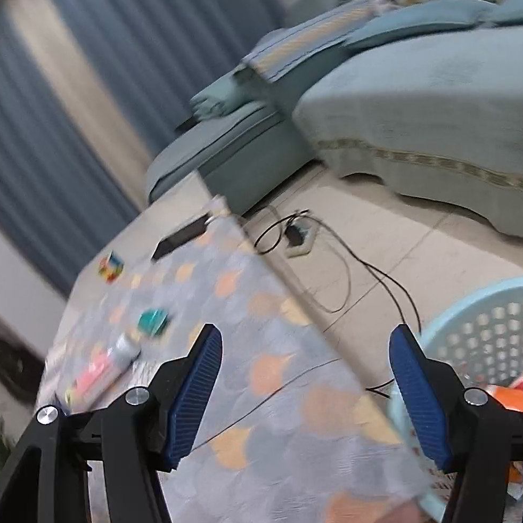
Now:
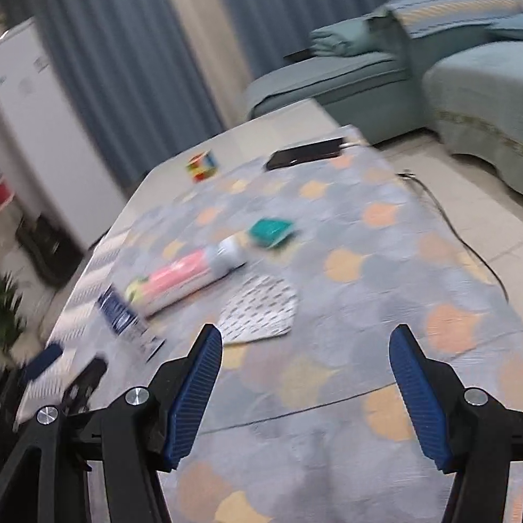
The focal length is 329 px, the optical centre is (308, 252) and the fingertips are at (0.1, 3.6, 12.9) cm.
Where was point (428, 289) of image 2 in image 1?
[251, 345]
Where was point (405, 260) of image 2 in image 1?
[239, 322]
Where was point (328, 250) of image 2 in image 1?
[192, 326]
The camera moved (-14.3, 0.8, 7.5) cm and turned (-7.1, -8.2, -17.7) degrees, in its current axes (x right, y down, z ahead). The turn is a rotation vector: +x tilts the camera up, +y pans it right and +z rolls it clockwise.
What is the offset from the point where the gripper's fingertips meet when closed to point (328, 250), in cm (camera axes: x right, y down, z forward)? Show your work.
In image 1: (192, 326)
Lens distortion: too large to triangulate
Estimated depth ≈ 39.0 cm
Right of the camera = (x − centre x) × depth ÷ focal length = (328 − 308) × 39.0 ÷ 329 = 2.4 cm
Down from the camera = (y − centre y) × depth ÷ focal length = (250 − 252) × 39.0 ÷ 329 = -0.2 cm
From the fingertips = (right, down, depth) − fingertips = (2.4, -0.2, 39.0) − (0.1, 3.6, 12.9) = (2.3, -3.8, 26.1) cm
Is that point where the fingertips would close? no
